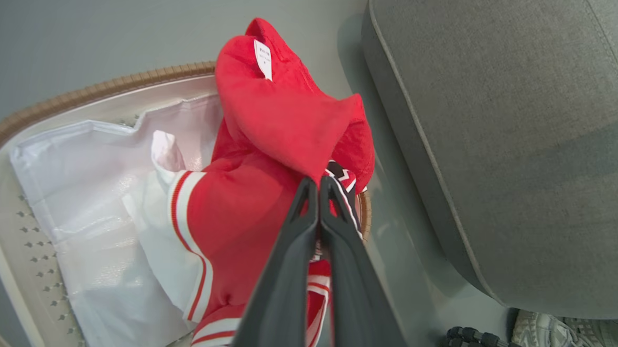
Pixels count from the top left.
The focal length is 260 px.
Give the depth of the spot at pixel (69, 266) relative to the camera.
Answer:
202 millimeters.
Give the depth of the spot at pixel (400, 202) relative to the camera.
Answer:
496 millimeters.
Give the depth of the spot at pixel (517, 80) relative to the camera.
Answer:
272 millimeters.
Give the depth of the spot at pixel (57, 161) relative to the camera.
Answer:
192 millimeters.
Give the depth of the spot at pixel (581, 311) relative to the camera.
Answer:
282 millimeters.
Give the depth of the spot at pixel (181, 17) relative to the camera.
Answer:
386 millimeters.
